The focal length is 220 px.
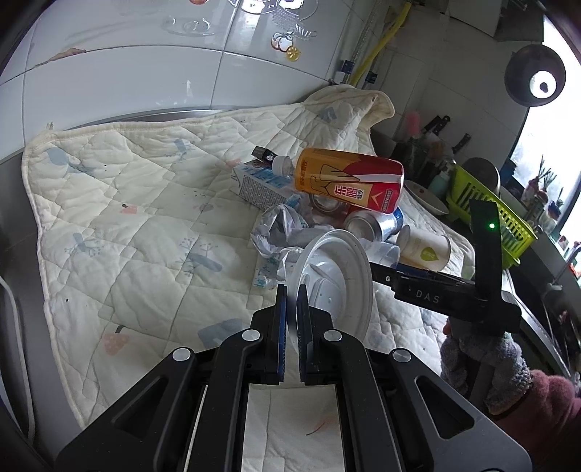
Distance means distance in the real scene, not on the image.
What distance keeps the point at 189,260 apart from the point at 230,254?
48mm

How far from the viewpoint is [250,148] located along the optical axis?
1.364ft

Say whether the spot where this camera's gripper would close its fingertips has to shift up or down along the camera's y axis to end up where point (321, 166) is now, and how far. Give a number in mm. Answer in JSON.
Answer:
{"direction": "up", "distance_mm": 122}

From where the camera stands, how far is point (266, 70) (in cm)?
36.0

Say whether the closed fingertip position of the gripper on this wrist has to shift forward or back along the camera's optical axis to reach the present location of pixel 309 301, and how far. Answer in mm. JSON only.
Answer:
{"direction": "forward", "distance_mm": 22}

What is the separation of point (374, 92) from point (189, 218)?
0.509 meters

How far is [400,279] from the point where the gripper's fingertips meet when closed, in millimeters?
101

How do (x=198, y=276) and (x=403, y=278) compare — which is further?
(x=198, y=276)

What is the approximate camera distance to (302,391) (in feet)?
0.507

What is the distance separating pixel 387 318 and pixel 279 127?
419mm

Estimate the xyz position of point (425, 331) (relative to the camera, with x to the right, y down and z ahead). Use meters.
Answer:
(0.177, 0.129, 0.241)

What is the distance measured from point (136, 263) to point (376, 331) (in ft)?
0.893

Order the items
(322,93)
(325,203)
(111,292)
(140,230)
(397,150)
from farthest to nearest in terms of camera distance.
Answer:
(397,150) > (322,93) > (325,203) > (140,230) > (111,292)

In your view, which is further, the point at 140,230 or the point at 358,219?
the point at 358,219

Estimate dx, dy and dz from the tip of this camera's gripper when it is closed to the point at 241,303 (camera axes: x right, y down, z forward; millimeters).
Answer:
(-49, 32, 74)

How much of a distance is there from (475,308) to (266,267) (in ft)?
0.682

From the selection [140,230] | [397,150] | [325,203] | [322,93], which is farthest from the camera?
[397,150]

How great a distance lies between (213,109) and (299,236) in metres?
0.262

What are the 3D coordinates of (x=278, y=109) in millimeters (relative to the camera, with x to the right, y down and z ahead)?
(-29, -263, 418)

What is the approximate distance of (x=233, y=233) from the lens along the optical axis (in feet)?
0.905

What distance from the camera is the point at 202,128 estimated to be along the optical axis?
30.5 cm

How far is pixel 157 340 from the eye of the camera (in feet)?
0.482

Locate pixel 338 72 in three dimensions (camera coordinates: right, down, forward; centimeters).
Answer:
(13.3, -46.4, 51.1)

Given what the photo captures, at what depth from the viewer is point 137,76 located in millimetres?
195

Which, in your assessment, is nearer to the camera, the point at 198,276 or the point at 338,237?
the point at 338,237

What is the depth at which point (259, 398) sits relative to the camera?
0.460ft

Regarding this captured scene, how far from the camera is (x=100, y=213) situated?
21.9 cm
